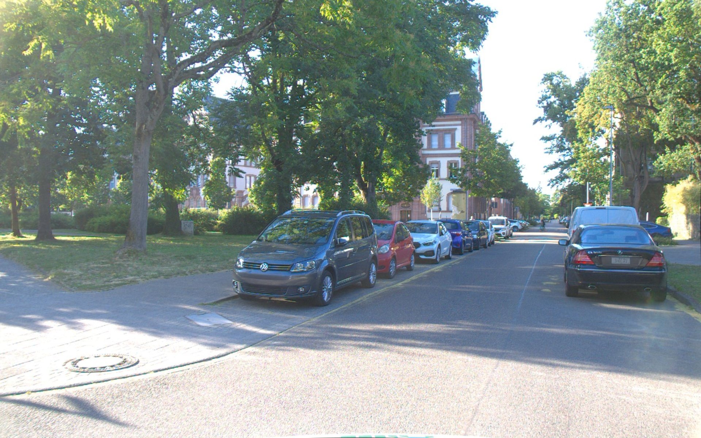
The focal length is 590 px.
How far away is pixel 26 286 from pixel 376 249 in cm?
763

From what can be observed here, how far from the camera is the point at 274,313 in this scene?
9.81 metres

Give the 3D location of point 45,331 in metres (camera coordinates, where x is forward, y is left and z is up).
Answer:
(8.20, 4.32, -1.54)

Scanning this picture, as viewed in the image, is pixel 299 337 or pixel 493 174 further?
pixel 493 174

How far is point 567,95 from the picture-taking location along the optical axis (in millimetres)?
78719

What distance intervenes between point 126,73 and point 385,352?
1299cm

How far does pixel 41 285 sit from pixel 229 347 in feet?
24.2

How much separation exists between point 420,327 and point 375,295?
3748mm

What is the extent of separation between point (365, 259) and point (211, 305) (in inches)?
140

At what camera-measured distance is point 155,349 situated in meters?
7.21

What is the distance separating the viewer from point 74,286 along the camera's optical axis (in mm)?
12101

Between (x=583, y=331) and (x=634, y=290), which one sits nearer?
(x=583, y=331)

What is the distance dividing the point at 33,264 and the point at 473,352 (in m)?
13.9

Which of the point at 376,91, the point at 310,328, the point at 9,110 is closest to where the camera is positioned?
the point at 310,328

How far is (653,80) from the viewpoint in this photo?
55590 millimetres

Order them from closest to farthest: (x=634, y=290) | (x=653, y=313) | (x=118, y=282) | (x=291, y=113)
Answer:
(x=653, y=313)
(x=634, y=290)
(x=118, y=282)
(x=291, y=113)

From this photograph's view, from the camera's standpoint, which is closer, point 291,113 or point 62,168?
point 62,168

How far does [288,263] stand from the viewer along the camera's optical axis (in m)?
10.1

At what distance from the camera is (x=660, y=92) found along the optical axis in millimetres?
48844

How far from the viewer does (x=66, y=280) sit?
42.7 ft

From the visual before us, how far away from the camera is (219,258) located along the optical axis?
17999mm

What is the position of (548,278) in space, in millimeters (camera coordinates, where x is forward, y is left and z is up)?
(15481, -5064, -1575)

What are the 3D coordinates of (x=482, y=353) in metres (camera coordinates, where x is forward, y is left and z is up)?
(6.76, -1.45, -1.51)
